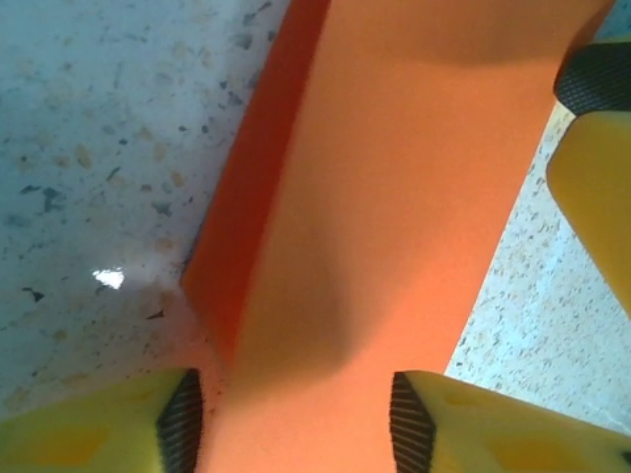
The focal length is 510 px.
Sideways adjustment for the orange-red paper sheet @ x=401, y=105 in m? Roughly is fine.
0.02 m right, approximately.
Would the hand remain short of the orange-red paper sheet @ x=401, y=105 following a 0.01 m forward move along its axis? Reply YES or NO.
YES
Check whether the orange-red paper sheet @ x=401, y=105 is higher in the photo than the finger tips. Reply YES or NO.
YES.
